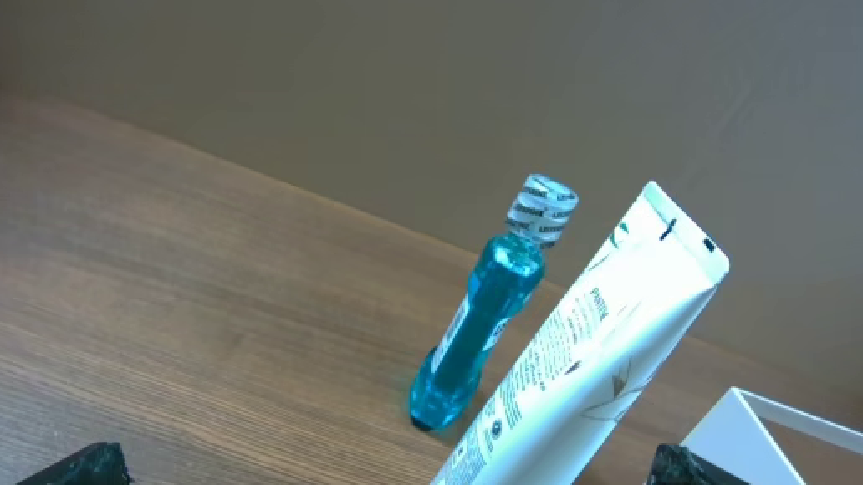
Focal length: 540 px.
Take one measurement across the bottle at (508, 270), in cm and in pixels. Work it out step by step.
Real size ≈ 17.9 cm
Edges: (421, 428), (557, 182)
Size in the image = sqrt((557 - 421)^2 + (428 - 182)^2) = 281 px
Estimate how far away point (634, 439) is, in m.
0.437
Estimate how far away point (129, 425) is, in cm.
28.6
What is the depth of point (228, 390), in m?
0.331
